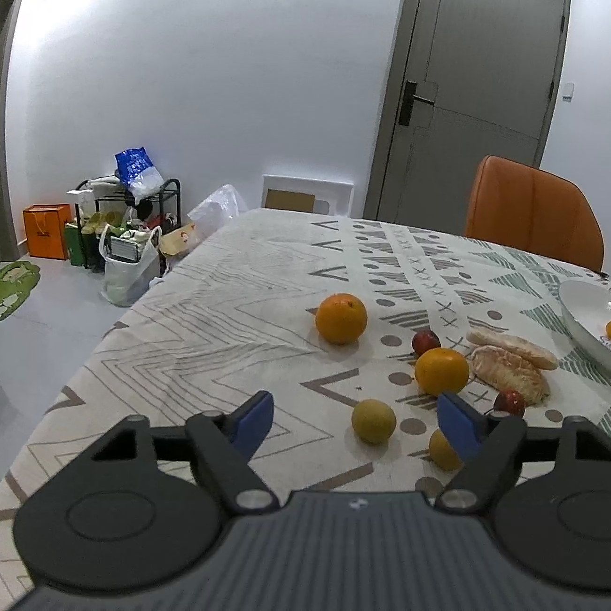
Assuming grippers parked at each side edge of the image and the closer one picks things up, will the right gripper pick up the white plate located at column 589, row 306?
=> yes
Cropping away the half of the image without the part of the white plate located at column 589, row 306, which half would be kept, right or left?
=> right
